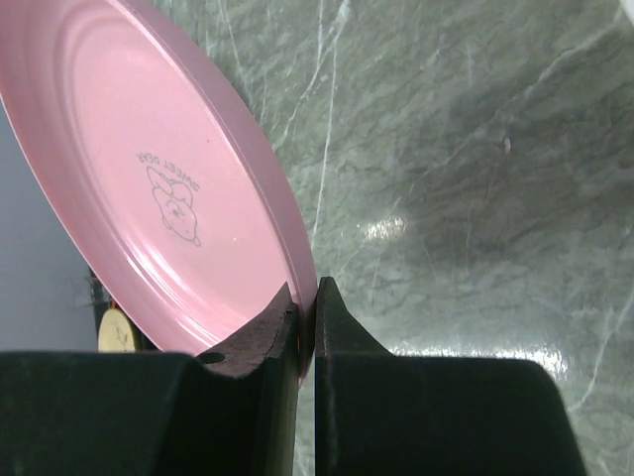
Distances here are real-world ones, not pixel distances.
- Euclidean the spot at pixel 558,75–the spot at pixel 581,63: 12 mm
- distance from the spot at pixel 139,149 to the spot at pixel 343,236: 193 mm
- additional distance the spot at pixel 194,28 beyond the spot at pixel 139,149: 321 mm
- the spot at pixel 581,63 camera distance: 211 mm
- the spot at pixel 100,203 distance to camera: 228 mm
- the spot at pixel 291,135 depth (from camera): 375 mm
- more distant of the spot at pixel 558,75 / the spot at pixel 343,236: the spot at pixel 343,236
